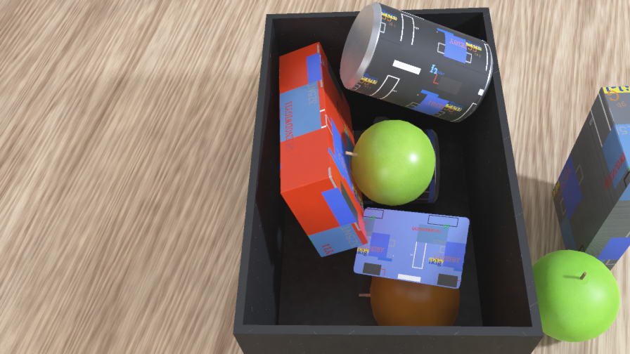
distance camera the box at pixel <318, 152>
Answer: About 475 mm.
Q: distance between the box at pixel <318, 152> and the card at pixel <413, 247>?
Answer: My estimate is 104 mm.
Which one is deeper in the image, point <160, 1> or point <424, 228>?
Answer: Point <160, 1> is the more distant one.
Can you tell if the card at pixel <413, 247> is more than 300 mm away from the camera?
Answer: Yes
How far is point <606, 242> from the can at pixel <415, 63>?
Answer: About 232 mm apart.
